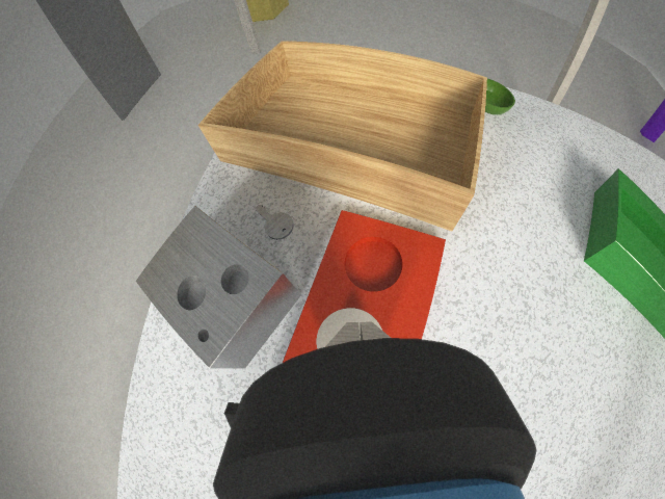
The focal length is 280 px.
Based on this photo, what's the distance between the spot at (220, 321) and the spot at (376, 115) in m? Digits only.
0.277

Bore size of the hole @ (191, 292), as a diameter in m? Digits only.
0.025

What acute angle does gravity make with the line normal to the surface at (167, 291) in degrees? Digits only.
0

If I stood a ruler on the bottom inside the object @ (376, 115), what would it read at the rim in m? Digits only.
0.058

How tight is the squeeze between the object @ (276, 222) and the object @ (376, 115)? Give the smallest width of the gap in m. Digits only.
0.038

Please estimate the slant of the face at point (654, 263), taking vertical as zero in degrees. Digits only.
90

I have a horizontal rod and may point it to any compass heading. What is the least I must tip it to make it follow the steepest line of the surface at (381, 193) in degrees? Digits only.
90

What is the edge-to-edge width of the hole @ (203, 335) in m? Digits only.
0.009

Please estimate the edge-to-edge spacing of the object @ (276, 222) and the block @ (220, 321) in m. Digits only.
0.026

